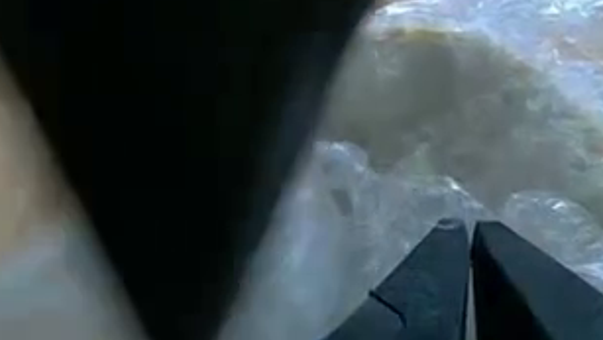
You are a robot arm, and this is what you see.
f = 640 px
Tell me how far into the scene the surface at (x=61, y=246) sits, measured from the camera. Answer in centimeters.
Estimated at 24.9 centimeters.

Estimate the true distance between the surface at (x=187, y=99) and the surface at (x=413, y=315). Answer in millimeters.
About 40 millimeters.

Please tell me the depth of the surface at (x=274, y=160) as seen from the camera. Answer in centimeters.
Maybe 9.2 centimeters.

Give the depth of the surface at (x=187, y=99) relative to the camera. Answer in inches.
I'd say 3.4 inches.

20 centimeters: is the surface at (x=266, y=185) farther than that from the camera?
nope

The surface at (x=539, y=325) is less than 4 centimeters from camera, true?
nope

